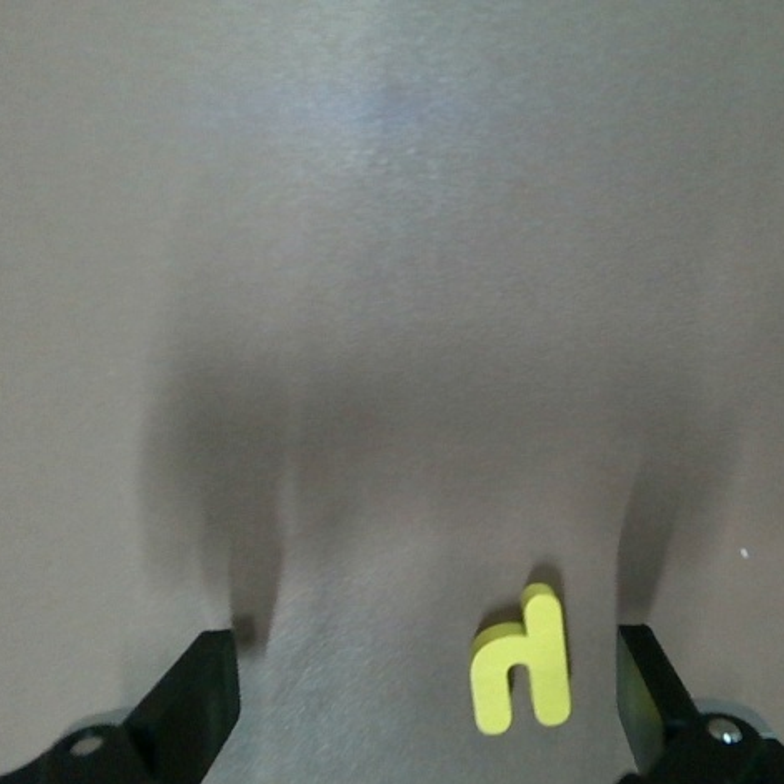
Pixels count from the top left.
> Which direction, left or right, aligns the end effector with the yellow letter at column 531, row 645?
Right
